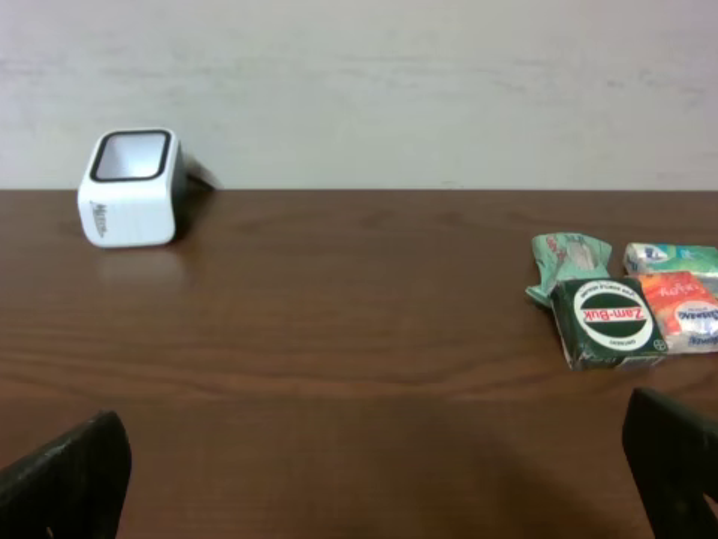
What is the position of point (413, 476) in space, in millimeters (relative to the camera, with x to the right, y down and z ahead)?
(31, 117, 273)

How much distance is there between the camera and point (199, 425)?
30.3 centimetres

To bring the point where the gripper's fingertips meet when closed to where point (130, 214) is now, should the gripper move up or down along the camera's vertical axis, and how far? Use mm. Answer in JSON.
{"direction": "up", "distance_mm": 87}

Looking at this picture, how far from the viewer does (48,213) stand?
0.558 m

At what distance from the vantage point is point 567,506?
256 millimetres

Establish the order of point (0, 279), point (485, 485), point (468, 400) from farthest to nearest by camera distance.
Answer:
point (0, 279) → point (468, 400) → point (485, 485)

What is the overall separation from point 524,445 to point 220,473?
0.178 metres

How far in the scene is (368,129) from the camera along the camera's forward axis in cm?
57.0

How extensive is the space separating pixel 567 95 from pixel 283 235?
0.358 metres

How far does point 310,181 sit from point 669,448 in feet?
1.830

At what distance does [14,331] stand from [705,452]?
446mm

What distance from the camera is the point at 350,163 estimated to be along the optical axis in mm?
593

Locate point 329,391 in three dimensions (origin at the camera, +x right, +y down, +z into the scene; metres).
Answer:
(-0.019, 0.082, 0.327)

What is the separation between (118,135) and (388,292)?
0.337 metres

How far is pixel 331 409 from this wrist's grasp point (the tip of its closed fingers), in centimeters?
22.7

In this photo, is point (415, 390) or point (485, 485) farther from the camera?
point (415, 390)

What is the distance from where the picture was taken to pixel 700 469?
71 mm

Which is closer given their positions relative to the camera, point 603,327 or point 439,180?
point 603,327

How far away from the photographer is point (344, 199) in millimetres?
586

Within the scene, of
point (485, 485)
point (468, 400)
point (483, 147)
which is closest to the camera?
point (485, 485)

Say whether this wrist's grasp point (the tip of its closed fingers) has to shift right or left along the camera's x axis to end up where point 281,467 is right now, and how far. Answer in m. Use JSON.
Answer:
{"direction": "left", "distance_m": 0.045}

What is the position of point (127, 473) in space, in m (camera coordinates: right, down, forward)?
(-0.042, 0.037, 0.088)

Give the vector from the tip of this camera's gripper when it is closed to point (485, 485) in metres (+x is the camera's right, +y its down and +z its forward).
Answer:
(0.069, 0.085, 0.172)

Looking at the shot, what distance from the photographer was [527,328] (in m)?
0.381

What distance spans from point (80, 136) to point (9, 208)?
0.117 metres

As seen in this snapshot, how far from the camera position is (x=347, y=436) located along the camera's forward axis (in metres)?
0.296

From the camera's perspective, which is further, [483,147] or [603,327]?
[483,147]
